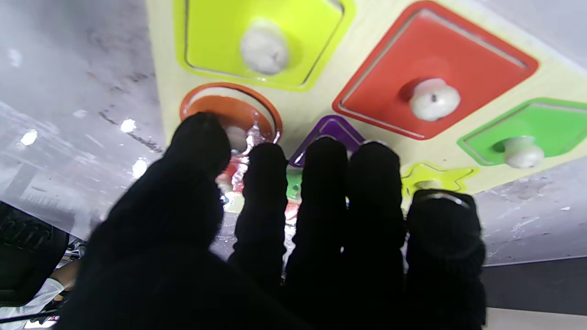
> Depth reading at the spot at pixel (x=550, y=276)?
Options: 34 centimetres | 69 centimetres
34 centimetres
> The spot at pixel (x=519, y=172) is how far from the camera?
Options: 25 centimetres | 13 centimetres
13 centimetres
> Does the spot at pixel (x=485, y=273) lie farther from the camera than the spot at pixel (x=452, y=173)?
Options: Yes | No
Yes
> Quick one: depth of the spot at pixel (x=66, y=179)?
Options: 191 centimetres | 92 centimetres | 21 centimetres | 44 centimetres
21 centimetres
